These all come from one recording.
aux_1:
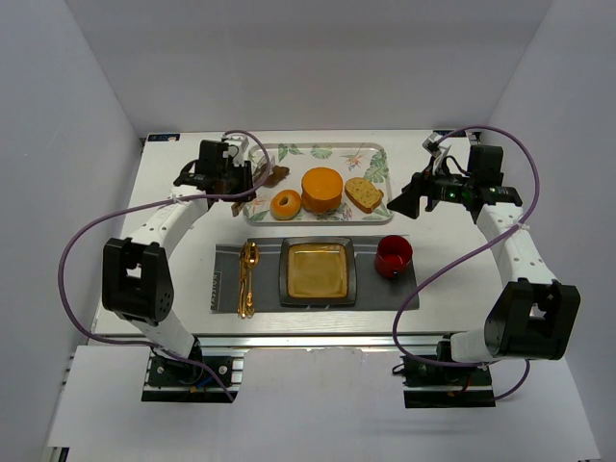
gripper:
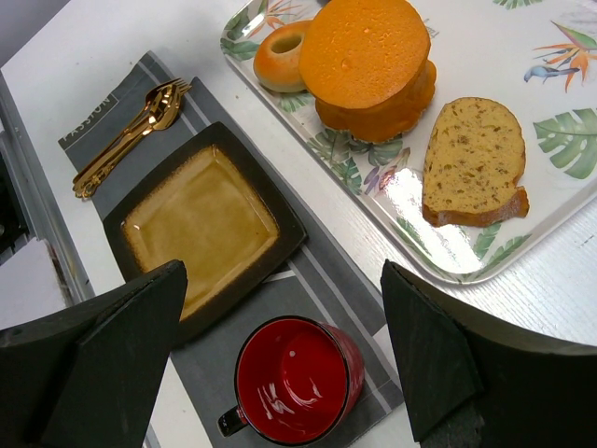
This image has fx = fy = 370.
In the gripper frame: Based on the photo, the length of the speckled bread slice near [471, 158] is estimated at 0.117m.
